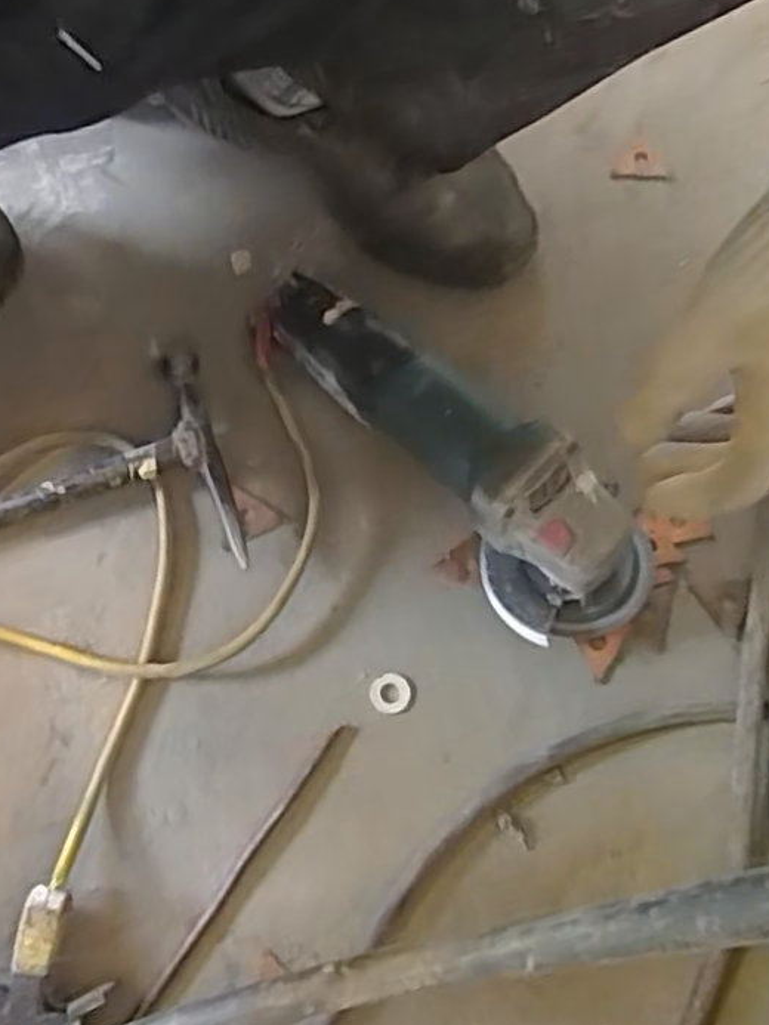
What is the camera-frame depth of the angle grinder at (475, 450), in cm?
50.7
